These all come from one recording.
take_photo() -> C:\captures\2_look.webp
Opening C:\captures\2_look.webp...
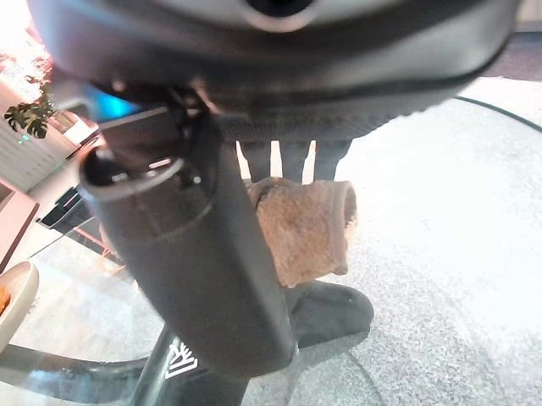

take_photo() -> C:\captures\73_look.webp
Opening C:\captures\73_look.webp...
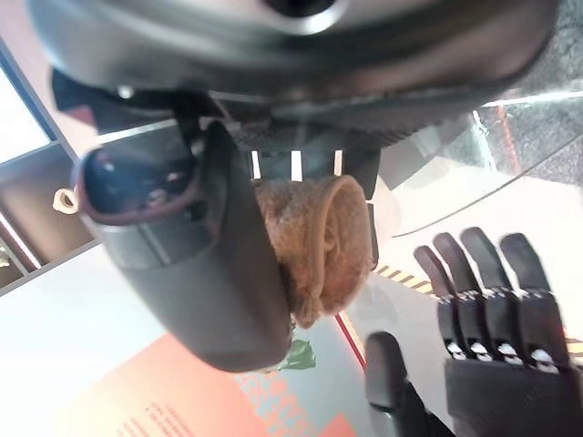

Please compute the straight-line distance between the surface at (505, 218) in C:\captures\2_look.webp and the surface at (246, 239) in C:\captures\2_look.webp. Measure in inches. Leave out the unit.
24.1
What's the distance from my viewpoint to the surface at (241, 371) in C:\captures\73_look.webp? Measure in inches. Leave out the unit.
3.5
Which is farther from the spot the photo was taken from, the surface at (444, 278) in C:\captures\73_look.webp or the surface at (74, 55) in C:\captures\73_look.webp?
surface at (444, 278) in C:\captures\73_look.webp
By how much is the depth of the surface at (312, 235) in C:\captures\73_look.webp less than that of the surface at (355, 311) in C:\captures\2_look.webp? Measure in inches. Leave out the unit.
14.2
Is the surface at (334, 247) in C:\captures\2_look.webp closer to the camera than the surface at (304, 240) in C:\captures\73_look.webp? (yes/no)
no
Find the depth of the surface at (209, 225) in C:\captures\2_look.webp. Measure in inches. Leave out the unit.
2.5
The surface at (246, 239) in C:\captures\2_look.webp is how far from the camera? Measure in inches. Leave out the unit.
2.9
